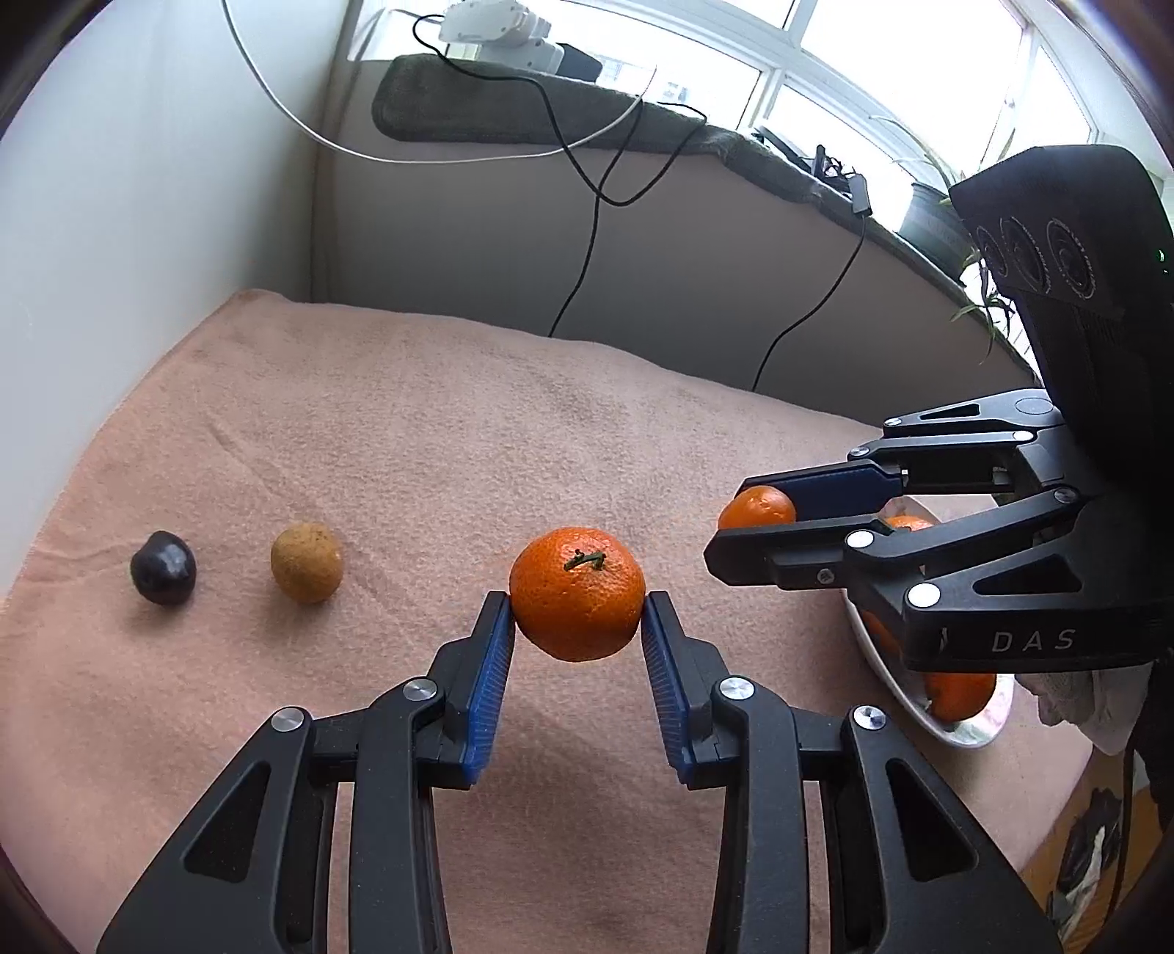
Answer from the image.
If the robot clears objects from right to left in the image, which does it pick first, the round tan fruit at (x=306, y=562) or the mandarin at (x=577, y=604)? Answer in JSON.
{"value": "the mandarin"}
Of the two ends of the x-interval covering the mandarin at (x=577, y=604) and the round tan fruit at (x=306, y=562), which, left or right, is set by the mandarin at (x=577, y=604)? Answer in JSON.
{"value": "right"}
